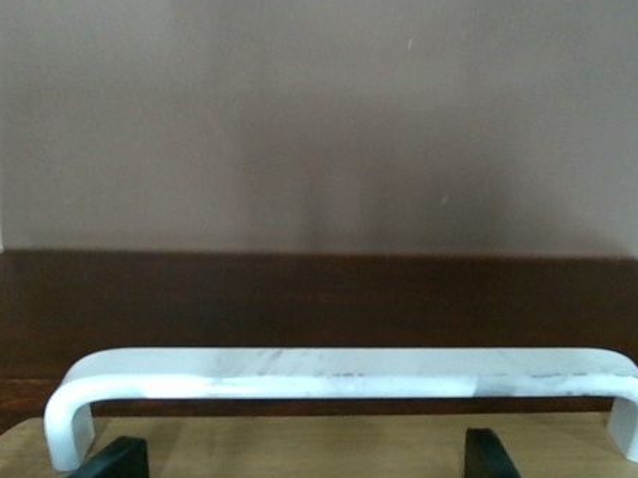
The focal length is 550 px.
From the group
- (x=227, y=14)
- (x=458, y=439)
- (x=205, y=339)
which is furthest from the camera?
(x=227, y=14)

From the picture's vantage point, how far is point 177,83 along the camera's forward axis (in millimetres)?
255

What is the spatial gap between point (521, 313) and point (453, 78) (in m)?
0.11

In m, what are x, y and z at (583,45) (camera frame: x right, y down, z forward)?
(0.123, -0.090, 0.251)

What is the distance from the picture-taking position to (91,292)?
246mm

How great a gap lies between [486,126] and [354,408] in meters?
0.16

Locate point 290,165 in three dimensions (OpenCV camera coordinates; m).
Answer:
(-0.014, -0.036, 0.274)

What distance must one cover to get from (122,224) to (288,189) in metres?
0.09

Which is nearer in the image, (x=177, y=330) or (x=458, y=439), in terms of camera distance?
(x=458, y=439)

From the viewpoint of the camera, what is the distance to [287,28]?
0.24 m

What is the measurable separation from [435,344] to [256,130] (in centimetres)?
13.2

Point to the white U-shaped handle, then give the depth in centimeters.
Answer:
(354, 375), 14.2 centimeters

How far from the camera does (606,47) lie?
0.824 ft

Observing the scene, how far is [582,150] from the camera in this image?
0.27 meters

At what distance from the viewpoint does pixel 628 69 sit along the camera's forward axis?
0.26 m

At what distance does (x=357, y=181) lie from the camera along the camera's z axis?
10.96 inches

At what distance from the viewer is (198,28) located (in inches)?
9.62

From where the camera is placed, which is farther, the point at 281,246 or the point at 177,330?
the point at 281,246
